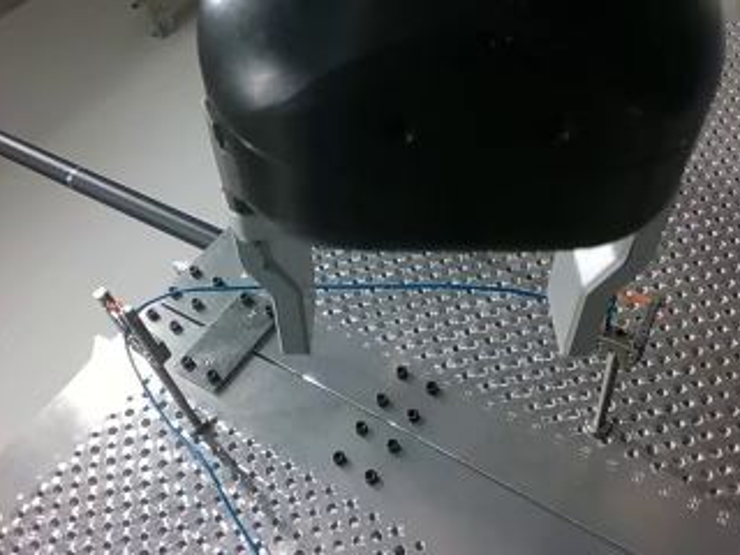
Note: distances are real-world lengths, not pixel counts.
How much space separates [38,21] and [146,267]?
1.39m

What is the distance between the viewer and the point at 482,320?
24.25 inches

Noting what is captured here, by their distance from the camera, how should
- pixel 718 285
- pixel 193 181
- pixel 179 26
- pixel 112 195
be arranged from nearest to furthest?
pixel 718 285 → pixel 112 195 → pixel 193 181 → pixel 179 26

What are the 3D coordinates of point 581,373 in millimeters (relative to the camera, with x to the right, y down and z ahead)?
(172, 78, 569)

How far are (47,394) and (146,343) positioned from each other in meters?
1.17

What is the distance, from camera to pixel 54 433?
597 mm

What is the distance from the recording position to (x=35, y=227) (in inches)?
72.71

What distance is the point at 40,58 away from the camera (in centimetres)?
239.1

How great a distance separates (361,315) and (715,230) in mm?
336

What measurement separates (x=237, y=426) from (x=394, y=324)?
0.527 feet

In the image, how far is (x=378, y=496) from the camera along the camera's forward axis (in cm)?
52.3

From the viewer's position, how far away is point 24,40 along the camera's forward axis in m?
2.49

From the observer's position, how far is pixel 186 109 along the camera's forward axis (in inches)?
82.59

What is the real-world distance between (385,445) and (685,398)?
0.776 ft

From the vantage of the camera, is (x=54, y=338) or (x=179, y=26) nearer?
(x=54, y=338)

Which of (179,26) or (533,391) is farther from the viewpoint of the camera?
(179,26)

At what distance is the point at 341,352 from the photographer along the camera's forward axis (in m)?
0.61

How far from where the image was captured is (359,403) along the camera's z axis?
57.8cm

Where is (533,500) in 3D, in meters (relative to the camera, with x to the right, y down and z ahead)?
(0.118, 0.162, 0.506)

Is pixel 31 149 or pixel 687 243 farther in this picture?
pixel 31 149

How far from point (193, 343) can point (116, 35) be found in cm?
210.6

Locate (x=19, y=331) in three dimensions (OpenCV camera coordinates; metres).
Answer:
(-0.796, 0.124, 1.615)

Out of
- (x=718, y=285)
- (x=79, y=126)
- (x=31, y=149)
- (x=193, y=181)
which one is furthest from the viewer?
(x=79, y=126)
